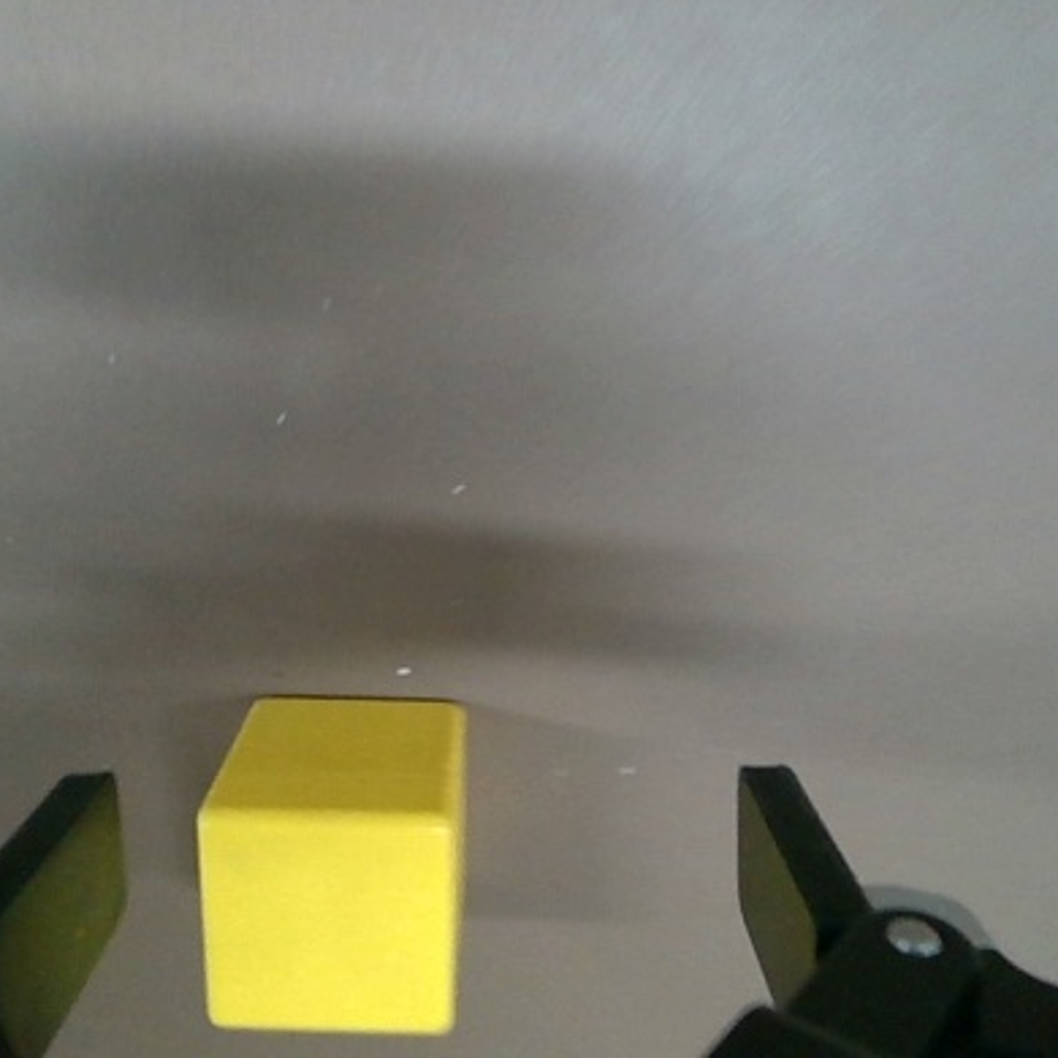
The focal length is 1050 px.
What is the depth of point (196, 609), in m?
0.250
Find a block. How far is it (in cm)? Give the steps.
Location: (335, 807)
Edges: (201, 862), (461, 867)
Apparent size = √((461 - 201)² + (867 - 862)²) = 260 px
Actual size ≈ 5.2 cm
Distance = focal length · actual size / apparent size = 1050 · 5.2 / 260 = 21.0 cm
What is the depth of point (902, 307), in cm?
23.0
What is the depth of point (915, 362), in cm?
23.3
